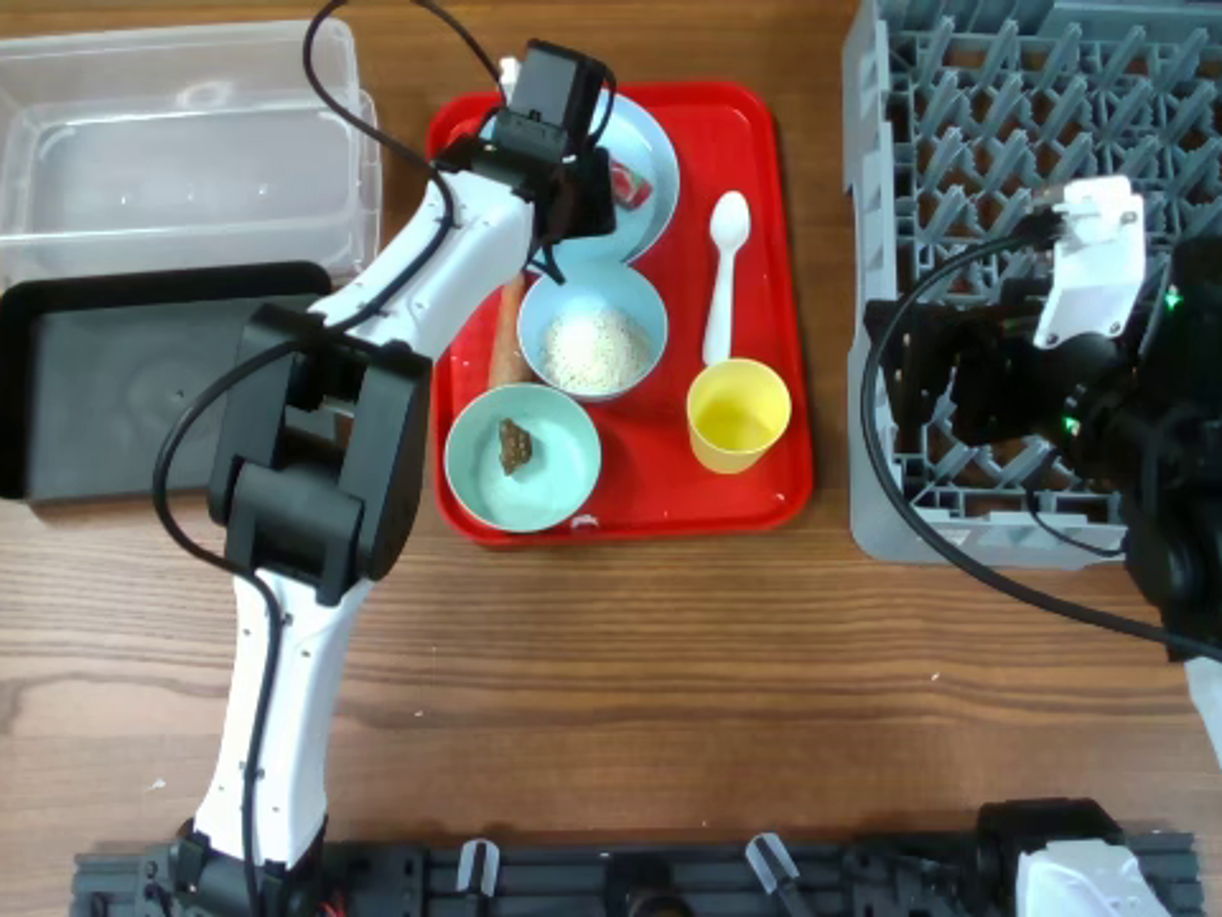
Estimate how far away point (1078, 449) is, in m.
0.558
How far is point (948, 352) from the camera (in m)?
0.582
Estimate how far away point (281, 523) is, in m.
0.576
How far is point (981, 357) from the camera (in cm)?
57.0
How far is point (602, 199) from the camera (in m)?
0.887
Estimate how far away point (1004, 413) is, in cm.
59.2
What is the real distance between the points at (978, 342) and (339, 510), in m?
0.324
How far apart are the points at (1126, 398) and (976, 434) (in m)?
0.076
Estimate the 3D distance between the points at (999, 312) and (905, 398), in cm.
6.2
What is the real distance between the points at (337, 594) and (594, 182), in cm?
43.1
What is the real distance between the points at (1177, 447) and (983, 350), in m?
0.100
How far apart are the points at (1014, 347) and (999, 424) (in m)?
0.044
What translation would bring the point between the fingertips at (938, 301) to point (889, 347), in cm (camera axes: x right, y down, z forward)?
-3.7, 3.0, -3.5
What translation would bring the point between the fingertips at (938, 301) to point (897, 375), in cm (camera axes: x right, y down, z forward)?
-3.6, 4.6, -4.7
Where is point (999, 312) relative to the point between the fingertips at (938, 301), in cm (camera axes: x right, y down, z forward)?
0.4, 1.7, -8.9
